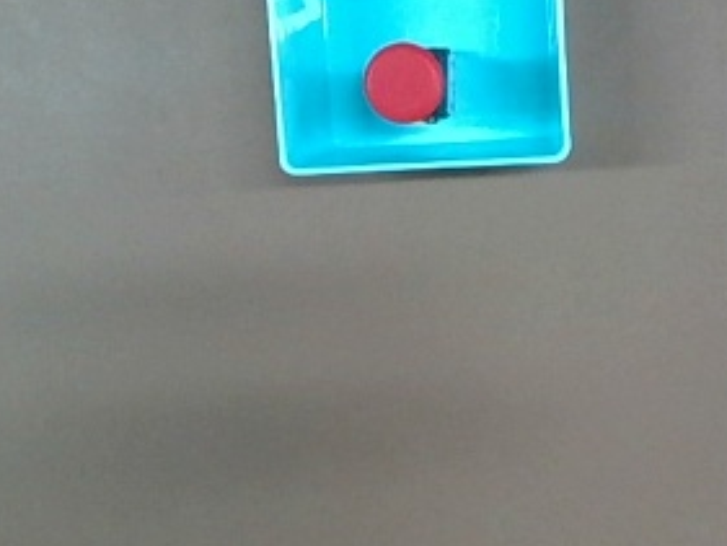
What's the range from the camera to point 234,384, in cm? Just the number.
60.9

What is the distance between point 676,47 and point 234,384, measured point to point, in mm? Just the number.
318

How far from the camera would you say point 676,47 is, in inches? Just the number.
20.5

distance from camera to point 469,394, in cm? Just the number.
57.9

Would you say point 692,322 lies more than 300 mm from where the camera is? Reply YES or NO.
YES

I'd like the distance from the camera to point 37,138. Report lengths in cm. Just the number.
60.8

